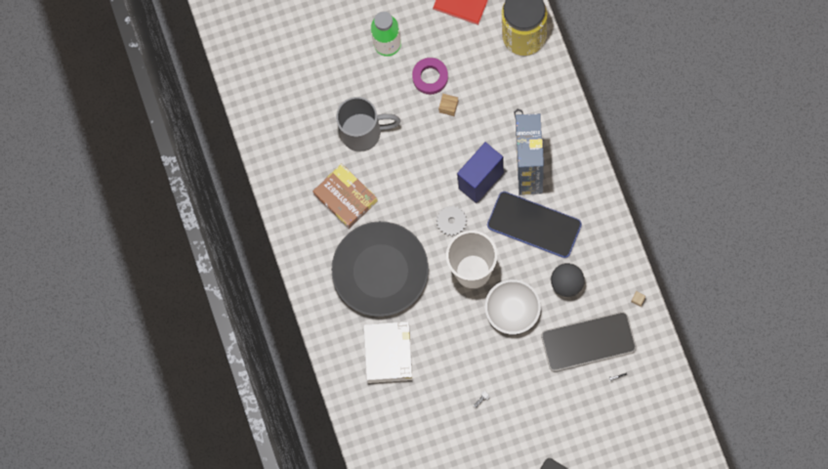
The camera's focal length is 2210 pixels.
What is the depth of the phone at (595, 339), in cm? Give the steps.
Physical span ≈ 14.4 cm
Edges: (545, 352), (631, 331)
Apparent span = √((631 − 545)² + (352 − 331)²) = 89 px
Depth = focal length × physical span / apparent span = 2210 × 14.4 / 89 = 357.6 cm
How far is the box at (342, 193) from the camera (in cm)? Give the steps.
Physical span ≈ 9.0 cm
Edges: (326, 177), (363, 214)
Apparent span = √((363 − 326)² + (214 − 177)²) = 52 px
Depth = focal length × physical span / apparent span = 2210 × 9.0 / 52 = 382.5 cm
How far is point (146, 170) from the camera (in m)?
4.440
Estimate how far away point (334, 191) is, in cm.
368.8
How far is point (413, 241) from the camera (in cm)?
366.7
